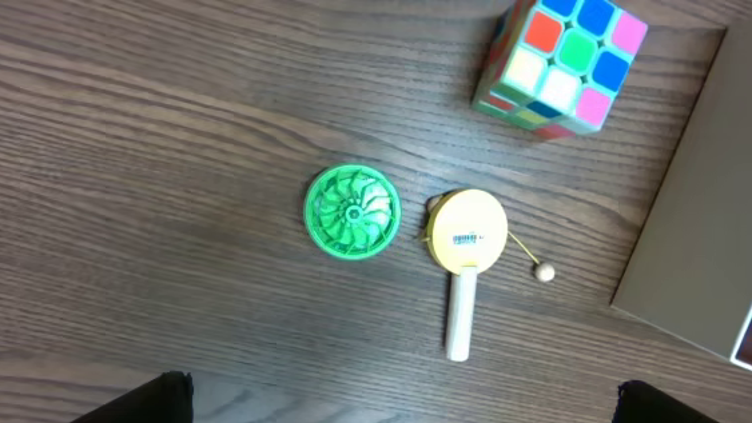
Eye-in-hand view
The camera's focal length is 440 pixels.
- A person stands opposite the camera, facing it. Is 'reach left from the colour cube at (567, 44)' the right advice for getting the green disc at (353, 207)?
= no
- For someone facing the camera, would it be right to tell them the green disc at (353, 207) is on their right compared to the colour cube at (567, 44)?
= yes
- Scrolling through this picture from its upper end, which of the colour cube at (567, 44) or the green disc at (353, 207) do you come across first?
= the colour cube
